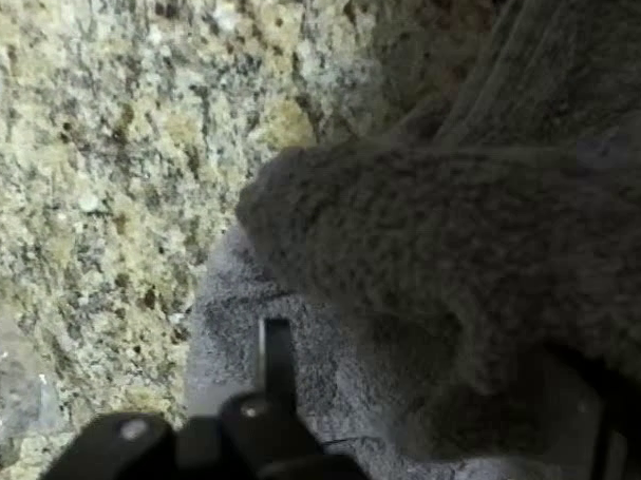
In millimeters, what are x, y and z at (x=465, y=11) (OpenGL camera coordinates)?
(56, 89, -312)

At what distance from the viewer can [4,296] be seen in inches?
15.17

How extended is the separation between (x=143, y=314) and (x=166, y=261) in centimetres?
3.2

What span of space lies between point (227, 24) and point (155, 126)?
0.06 metres

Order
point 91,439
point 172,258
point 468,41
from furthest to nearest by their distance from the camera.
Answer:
point 172,258, point 468,41, point 91,439

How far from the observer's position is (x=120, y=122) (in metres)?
0.35

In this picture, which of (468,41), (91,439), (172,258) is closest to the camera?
(91,439)

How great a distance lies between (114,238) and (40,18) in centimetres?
10.3

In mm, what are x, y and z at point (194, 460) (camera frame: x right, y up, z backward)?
(-19, -34, -115)

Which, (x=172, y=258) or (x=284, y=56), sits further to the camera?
(x=172, y=258)

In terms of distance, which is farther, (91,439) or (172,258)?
(172,258)

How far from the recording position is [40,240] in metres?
0.37

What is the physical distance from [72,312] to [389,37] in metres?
0.20

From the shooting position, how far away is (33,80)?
35.0 centimetres

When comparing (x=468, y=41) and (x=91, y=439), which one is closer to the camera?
(x=91, y=439)

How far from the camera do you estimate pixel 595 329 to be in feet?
0.50

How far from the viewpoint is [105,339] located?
0.38 m

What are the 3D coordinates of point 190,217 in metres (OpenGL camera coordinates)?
(-0.060, 0.010, -0.356)

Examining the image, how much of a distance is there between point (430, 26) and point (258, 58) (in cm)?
7.1

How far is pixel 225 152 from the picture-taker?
1.132 feet

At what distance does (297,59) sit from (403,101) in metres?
0.05

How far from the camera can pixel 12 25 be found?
34.4 centimetres

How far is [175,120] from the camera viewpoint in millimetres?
344
